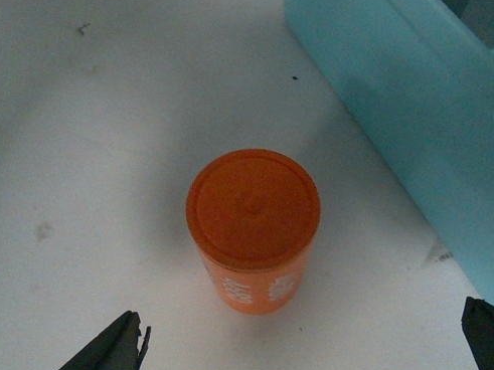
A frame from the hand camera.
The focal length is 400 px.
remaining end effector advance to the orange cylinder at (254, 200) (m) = 0.05
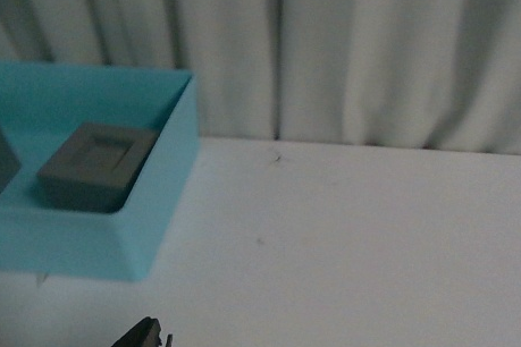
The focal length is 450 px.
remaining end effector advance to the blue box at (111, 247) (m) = 0.25
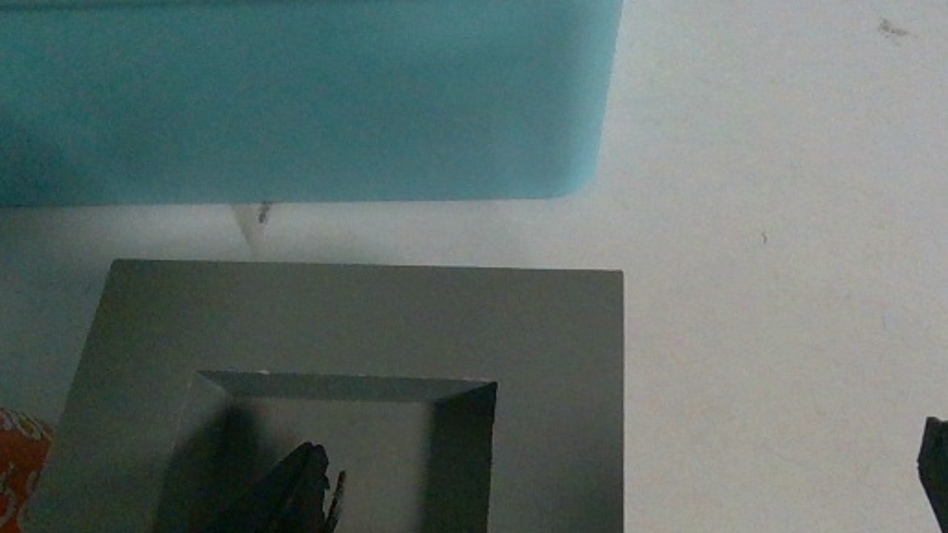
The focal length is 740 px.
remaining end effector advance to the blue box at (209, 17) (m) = 0.08
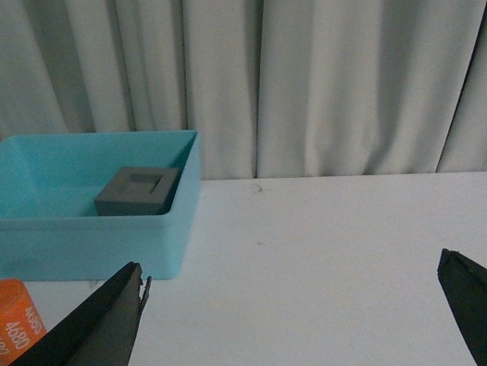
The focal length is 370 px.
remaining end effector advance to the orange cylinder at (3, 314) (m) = 0.14
